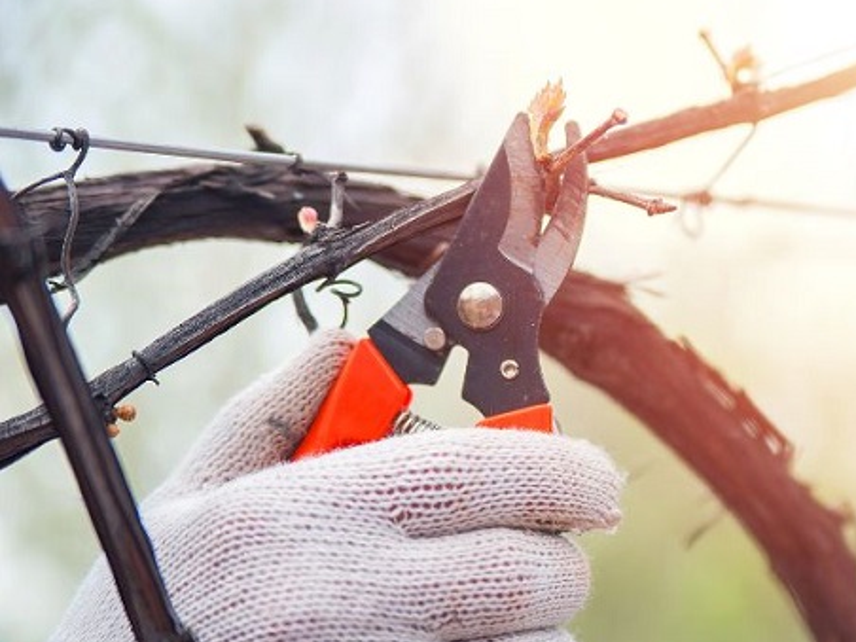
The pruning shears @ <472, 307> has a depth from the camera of 37.6 centimeters.
